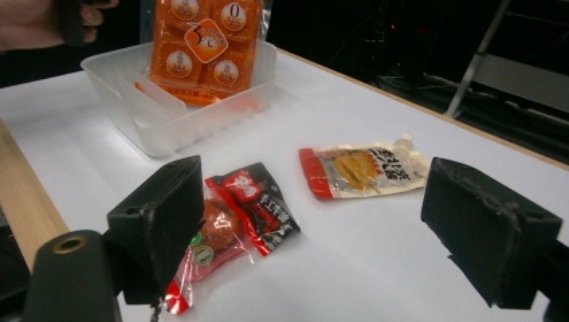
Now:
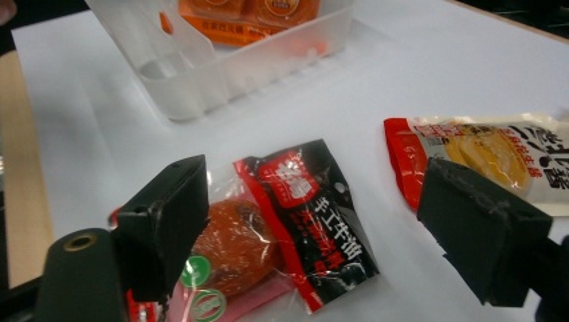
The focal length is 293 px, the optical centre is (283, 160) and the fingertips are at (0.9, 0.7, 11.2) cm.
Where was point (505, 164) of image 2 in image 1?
[364, 168]
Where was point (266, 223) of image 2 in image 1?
[232, 210]
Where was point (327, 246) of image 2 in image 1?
[270, 219]
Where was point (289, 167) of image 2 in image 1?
[241, 179]
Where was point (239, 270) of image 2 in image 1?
[218, 235]
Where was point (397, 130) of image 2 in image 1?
[307, 155]
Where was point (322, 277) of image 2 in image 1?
[268, 235]
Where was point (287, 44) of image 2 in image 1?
[233, 104]
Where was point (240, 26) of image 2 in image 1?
[197, 91]
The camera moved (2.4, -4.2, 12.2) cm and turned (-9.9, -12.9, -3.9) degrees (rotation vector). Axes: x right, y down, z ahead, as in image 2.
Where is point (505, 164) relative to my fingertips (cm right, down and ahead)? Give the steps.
Match in image 1: (364, 168)
Lens distortion: small
Without the rotation = (364, 168) rotated by (9.9, 12.9, 3.9) degrees = (443, 124)
Disparity in x = 443 - 505 = -62 px
Pixels from centre = 443 - 283 = 160 px
Depth = (focal length * move right - pixels from centre * move ahead) / disparity = (293 * 2.4 - 160 * 12.2) / (-62) = (703.2 - 1952) / (-62) = -1248.8 / (-62) = 20.1 cm
Right of the camera = (x - centre x) * depth / focal length = (505 - 283) * 20.1 / 293 = 15.2 cm
Down from the camera = (y - centre y) * depth / focal length = (164 - 160) * 20.1 / 293 = 0.3 cm
Offset = (right, down, depth) - fingertips = (15.2, 0.3, 20.1) - (0.9, 0.7, 11.2) = (14.3, -0.4, 8.9) cm
Between the fingers? no
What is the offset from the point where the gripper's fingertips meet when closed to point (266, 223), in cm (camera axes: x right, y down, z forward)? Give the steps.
Match in image 1: (232, 210)
Lens distortion: small
Without the rotation = (232, 210) rotated by (9.9, 12.9, 3.9) degrees = (297, 157)
Disparity in y = 157 - 223 = -66 px
Pixels from centre = 157 - 160 = -3 px
Depth = (focal length * move down - pixels from centre * move ahead) / disparity = (293 * (-4.2) - (-3) * 12.2) / (-66) = (-1230.6 - (-36.6)) / (-66) = -1194 / (-66) = 18.1 cm
Right of the camera = (x - centre x) * depth / focal length = (266 - 283) * 18.1 / 293 = -1.1 cm
Down from the camera = (y - centre y) * depth / focal length = (223 - 160) * 18.1 / 293 = 3.9 cm
Offset = (right, down, depth) - fingertips = (-1.1, 3.9, 18.1) - (0.9, 0.7, 11.2) = (-2.0, 3.2, 6.9) cm
Between the fingers? no
